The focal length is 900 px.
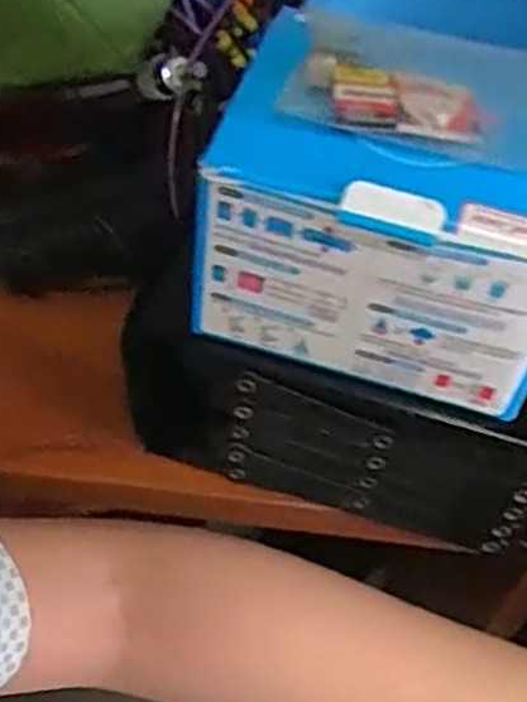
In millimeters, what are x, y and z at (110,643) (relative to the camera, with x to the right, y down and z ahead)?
(-56, 106, 315)

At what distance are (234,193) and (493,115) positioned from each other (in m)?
0.094

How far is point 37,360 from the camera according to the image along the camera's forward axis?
475 millimetres

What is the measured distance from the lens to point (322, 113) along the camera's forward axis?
0.321 meters

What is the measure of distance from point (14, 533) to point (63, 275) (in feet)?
0.705

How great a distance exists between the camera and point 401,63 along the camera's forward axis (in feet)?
1.102

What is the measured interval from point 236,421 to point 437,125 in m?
0.144

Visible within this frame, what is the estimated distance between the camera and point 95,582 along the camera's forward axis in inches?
12.43

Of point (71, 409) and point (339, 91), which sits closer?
point (339, 91)

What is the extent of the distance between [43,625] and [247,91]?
0.667 ft

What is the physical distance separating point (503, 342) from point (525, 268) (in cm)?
3.4

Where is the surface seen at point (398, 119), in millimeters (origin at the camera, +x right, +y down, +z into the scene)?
(45, -78, 320)

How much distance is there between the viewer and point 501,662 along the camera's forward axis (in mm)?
323

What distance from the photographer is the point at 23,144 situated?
1.740 ft

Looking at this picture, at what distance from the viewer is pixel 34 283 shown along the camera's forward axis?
1.654 ft

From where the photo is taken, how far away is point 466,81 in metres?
0.336

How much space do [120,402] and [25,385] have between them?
0.180 feet

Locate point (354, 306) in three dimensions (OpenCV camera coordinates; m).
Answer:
(0.032, -0.015, 0.332)

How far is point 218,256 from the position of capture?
33.7 centimetres
